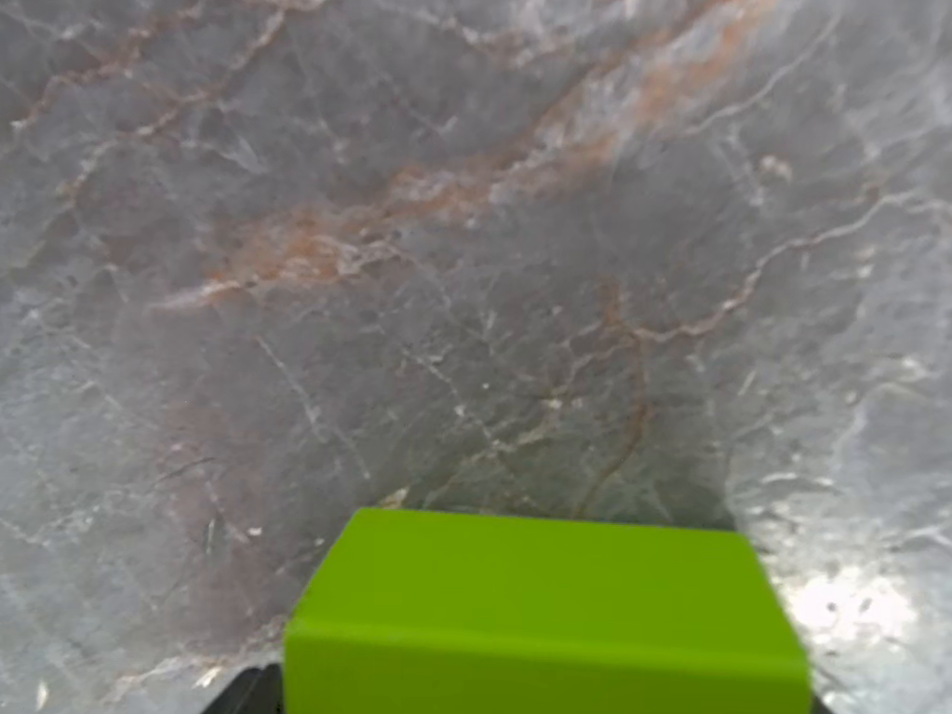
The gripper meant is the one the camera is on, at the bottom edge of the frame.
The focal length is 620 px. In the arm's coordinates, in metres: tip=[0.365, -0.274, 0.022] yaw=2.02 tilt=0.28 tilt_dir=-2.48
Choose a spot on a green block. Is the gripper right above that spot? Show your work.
Green block: at (545, 689)
Where the gripper would land: (500, 712)
Error right in the picture ≈ 0.006 m
Error up in the picture ≈ 0.018 m
Picture right, in the arm's axes = (cos(yaw), sin(yaw)) = (cos(2.02), sin(2.02)) = (-0.434, 0.901)
Picture up, in the arm's axes = (-sin(yaw), cos(yaw)) = (-0.901, -0.434)
Move = error right × picture right + error up × picture up = 0.006 × (-0.434, 0.901) + 0.018 × (-0.901, -0.434) = (-0.019, -0.002) m
Goal = tip + move = (0.365, -0.274) + (-0.019, -0.002) = (0.346, -0.276) m
Length of the move = √((-0.019)² + (-0.002)²) = 0.019 m
Lined up (within 0.02 m)? 0.019 < 0.02, so yes
